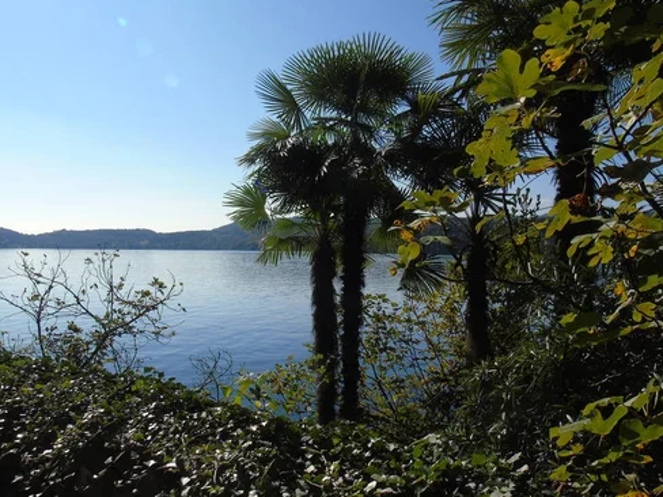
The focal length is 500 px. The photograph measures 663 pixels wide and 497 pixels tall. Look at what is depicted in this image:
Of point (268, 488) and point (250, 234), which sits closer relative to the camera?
point (268, 488)

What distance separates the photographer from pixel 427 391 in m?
6.80

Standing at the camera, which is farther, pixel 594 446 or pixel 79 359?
pixel 79 359

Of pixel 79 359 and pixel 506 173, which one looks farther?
pixel 79 359

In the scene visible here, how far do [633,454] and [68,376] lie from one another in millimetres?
4461

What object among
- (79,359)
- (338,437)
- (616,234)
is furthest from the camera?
(79,359)

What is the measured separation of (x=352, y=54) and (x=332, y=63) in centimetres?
34

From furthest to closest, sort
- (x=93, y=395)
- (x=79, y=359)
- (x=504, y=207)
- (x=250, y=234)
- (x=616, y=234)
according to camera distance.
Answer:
1. (x=250, y=234)
2. (x=79, y=359)
3. (x=93, y=395)
4. (x=504, y=207)
5. (x=616, y=234)

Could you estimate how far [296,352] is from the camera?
13787 mm

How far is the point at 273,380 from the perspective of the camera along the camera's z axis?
746 cm

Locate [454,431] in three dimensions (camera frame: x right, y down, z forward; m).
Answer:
(0.88, 1.31, 3.60)

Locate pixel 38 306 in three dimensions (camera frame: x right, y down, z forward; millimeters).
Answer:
(-4508, 888, 7614)

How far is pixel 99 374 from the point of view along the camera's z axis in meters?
4.58

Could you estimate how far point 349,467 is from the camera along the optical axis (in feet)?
8.42

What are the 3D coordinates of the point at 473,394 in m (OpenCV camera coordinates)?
(1.12, 1.16, 3.99)

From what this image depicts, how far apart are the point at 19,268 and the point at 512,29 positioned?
772 cm

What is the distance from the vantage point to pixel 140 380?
13.3 feet

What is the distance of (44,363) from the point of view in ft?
16.4

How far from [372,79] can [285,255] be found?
11.8ft

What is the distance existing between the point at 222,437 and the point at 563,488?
192 cm

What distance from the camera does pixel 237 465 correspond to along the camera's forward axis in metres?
2.62

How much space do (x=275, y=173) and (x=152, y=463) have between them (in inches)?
219

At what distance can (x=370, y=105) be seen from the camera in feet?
26.6
